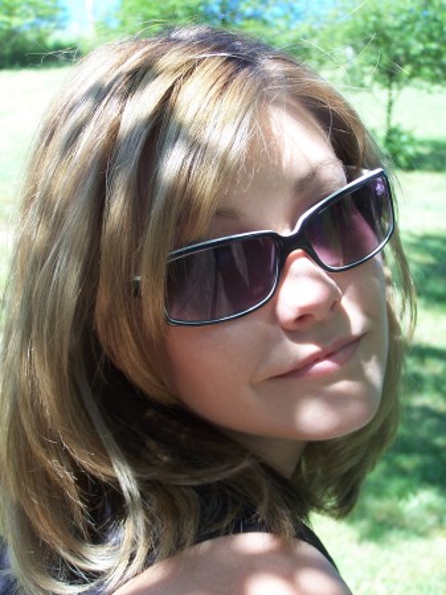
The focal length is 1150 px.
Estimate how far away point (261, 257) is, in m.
0.62
